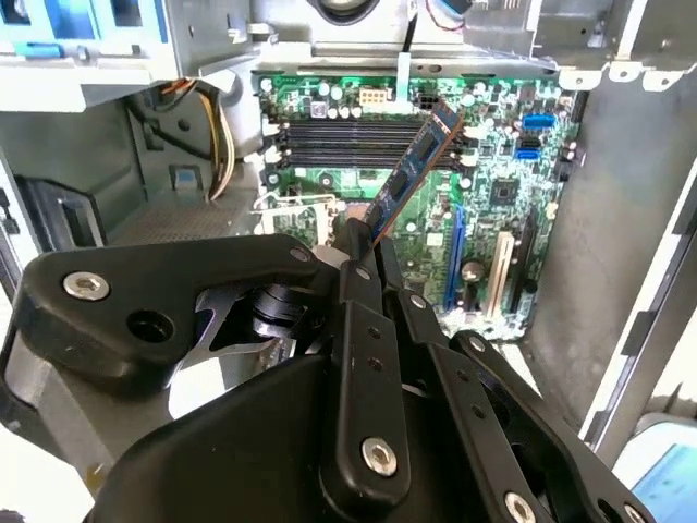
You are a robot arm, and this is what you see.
Under 30cm from the camera, the spot at (282,218)? (yes/no) no
Quick one: depth of the spot at (407,248)? 38.2cm
Give me the range from the camera to the spot at (679,323). 22.6cm
